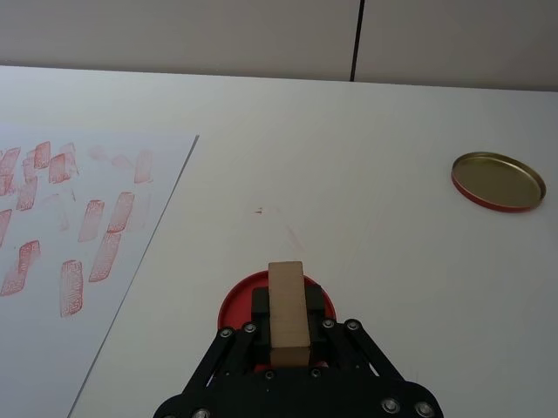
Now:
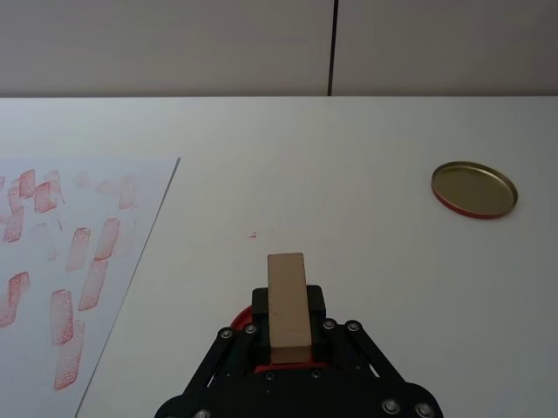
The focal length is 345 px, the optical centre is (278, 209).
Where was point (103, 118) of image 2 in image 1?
[120, 94]
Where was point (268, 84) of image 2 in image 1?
[289, 67]
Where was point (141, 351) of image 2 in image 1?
[150, 325]
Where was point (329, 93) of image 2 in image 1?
[351, 78]
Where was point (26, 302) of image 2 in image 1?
[37, 270]
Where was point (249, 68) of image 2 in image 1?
[270, 49]
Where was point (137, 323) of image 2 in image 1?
[147, 297]
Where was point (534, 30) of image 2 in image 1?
out of view
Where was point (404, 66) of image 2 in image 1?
[430, 54]
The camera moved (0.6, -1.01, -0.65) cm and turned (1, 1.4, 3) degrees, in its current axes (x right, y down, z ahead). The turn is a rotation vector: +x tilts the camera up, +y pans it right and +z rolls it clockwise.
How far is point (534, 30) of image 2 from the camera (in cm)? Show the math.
Match in image 1: out of view, so can't triangulate
Depth by eye ≈ 35.1 cm
